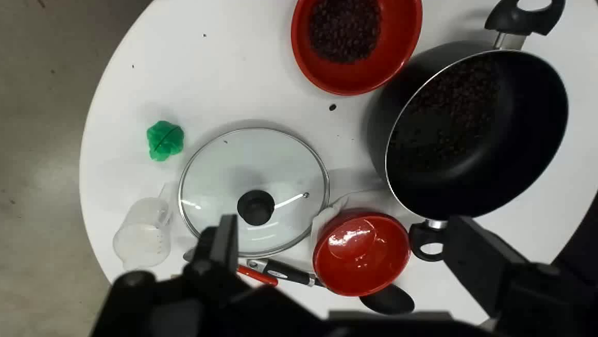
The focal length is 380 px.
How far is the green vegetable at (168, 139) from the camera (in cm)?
51.7
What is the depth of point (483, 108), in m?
0.572
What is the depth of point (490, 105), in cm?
56.9
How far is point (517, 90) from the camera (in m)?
0.534
